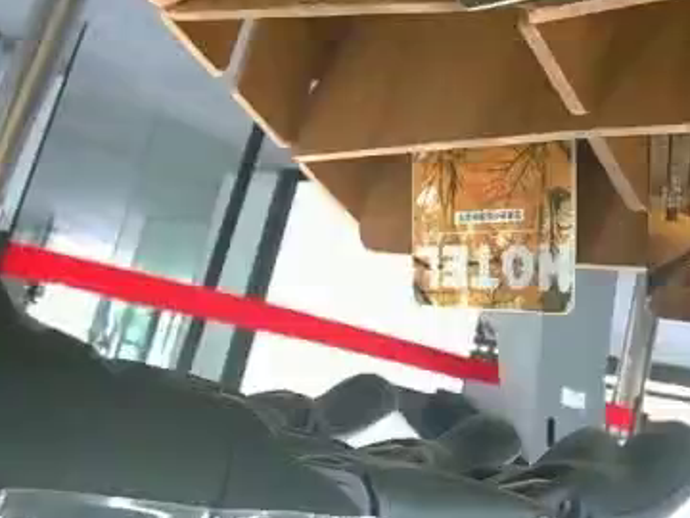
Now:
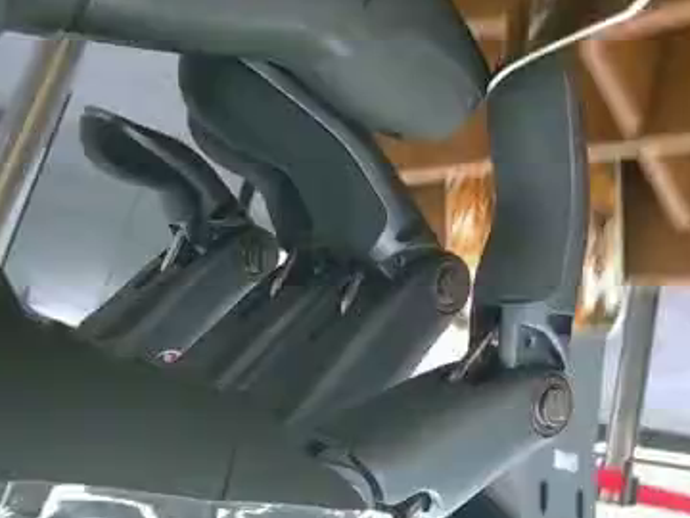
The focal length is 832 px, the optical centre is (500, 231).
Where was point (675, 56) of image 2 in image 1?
[626, 38]
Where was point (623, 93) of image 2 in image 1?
[569, 79]
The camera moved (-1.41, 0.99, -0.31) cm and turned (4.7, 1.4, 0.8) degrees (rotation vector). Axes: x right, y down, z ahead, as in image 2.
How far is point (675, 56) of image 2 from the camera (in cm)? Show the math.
Same point in image 1: (626, 38)
Lens distortion: small
With the camera's turn undone = (626, 38) rotated by (-4.7, -1.4, -0.8) degrees = (601, 108)
Disparity in x = 601 − 675 = -74 px
Pixels from centre = 601 − 500 = 101 px
Depth = (focal length × move right − pixels from centre × move ahead) / disparity = (832 × (-1.41) − 101 × (-0.31)) / (-74) = (-1173.12 − (-31.31)) / (-74) = -1141.81 / (-74) = 15.4 cm
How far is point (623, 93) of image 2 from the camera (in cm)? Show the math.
Same point in image 1: (569, 79)
Lens distortion: small
With the camera's turn undone = (569, 79) rotated by (-4.7, -1.4, -0.8) degrees = (546, 148)
Disparity in x = 546 − 623 = -77 px
Pixels from centre = 546 − 500 = 46 px
Depth = (focal length × move right − pixels from centre × move ahead) / disparity = (832 × (-1.41) − 46 × (-0.31)) / (-77) = (-1173.12 − (-14.26)) / (-77) = -1158.86 / (-77) = 15.1 cm
